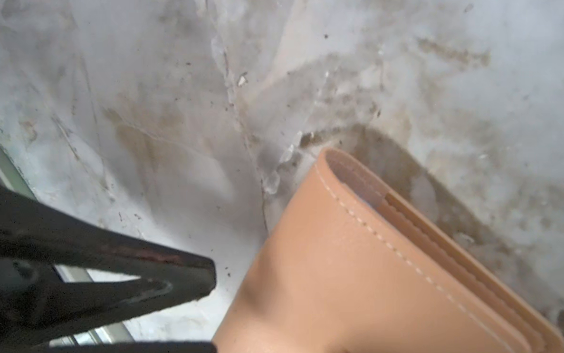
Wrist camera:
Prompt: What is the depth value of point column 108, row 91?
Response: Around 170 mm.

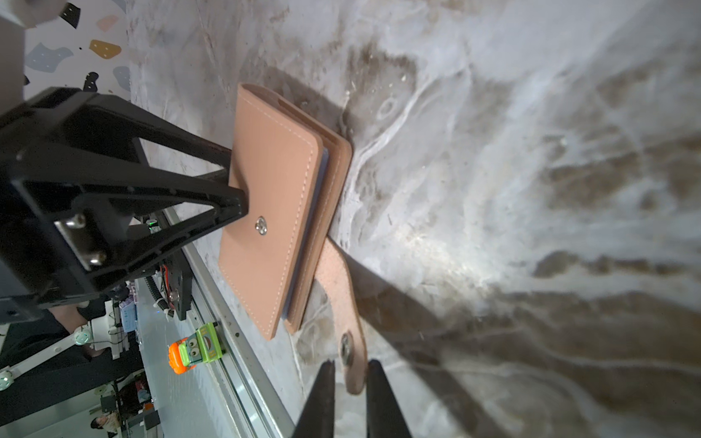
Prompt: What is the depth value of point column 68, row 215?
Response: Around 113 mm.

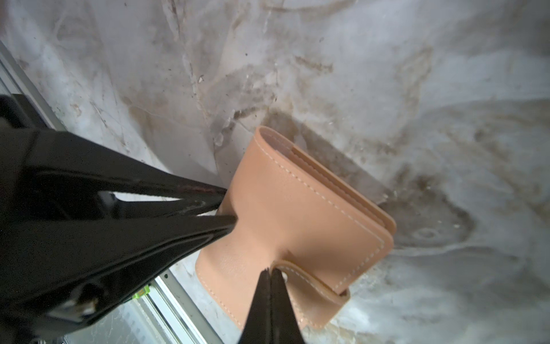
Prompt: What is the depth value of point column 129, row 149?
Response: Around 169 mm.

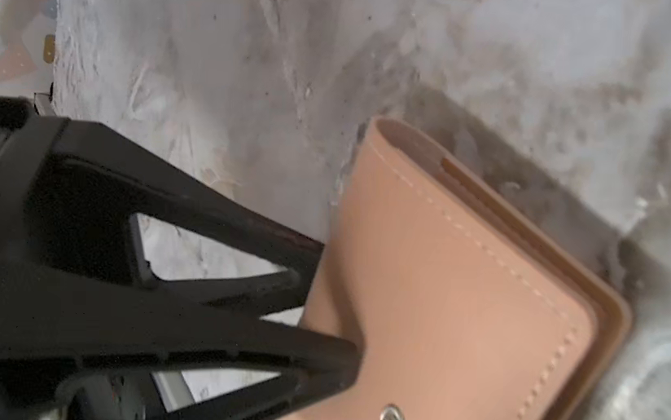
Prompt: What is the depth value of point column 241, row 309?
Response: Around 169 mm.

